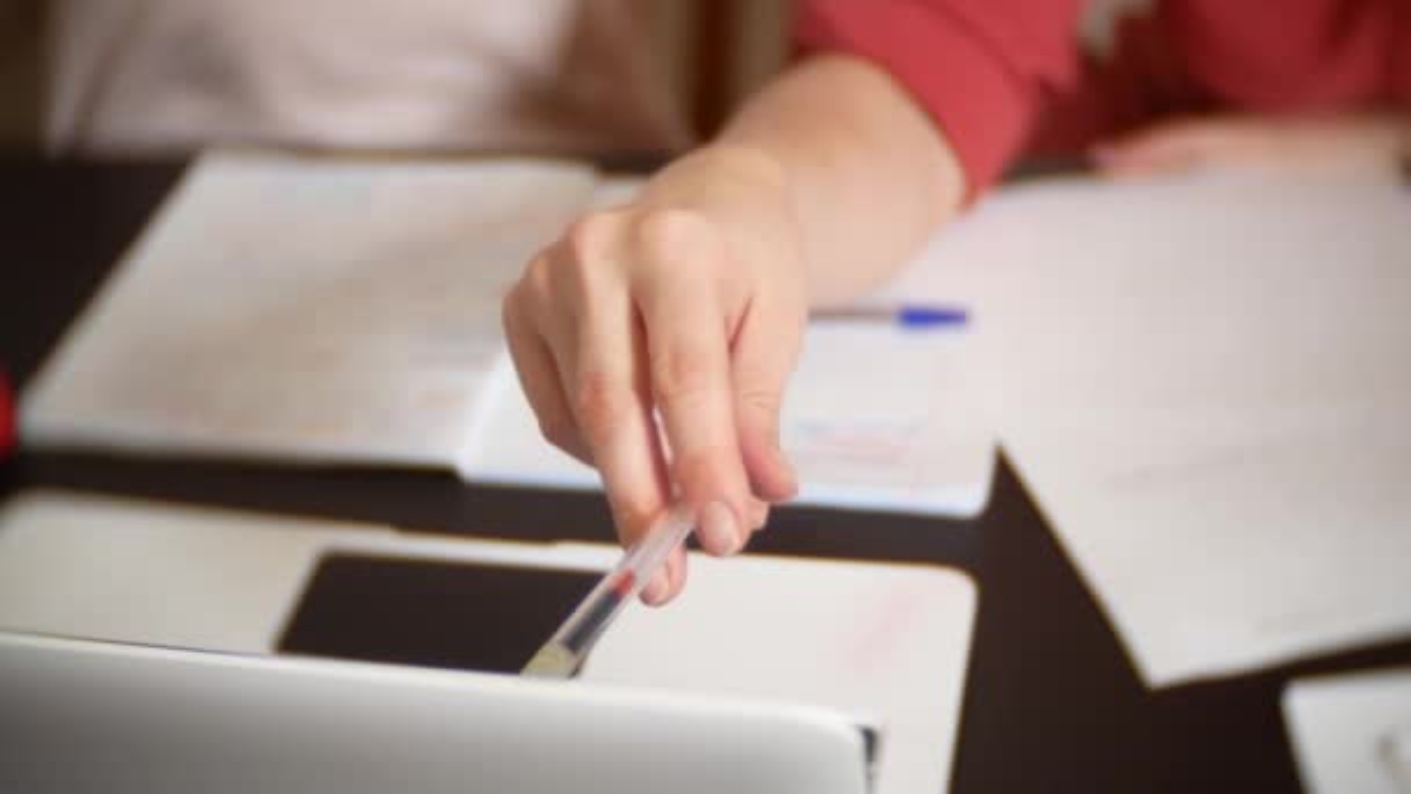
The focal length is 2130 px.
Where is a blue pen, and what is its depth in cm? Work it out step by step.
Location: (899, 316)
Edge pixels: (813, 314), (968, 316)
Size in the image = sqrt((968 - 813)**2 + (316 - 314)**2) = 155 px
Real size ~ 5.5 cm
Distance = focal length * real size / size in the image = 2130 * 5.5 / 155 = 75.6 cm
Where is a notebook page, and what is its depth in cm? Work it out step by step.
Location: (307, 312)
Edge pixels: (29, 400), (590, 191)
Size in the image = sqrt((590 - 29)**2 + (400 - 191)**2) = 599 px
Real size ~ 22.1 cm
Distance = focal length * real size / size in the image = 2130 * 22.1 / 599 = 78.6 cm
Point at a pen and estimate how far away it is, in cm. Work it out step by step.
Location: (611, 595)
Edge pixels: (537, 676), (688, 509)
Size in the image = sqrt((688 - 537)**2 + (676 - 509)**2) = 225 px
Real size ~ 5.9 cm
Distance = focal length * real size / size in the image = 2130 * 5.9 / 225 = 55.9 cm
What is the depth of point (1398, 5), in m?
0.853
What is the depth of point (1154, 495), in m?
0.679
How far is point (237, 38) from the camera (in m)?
1.015
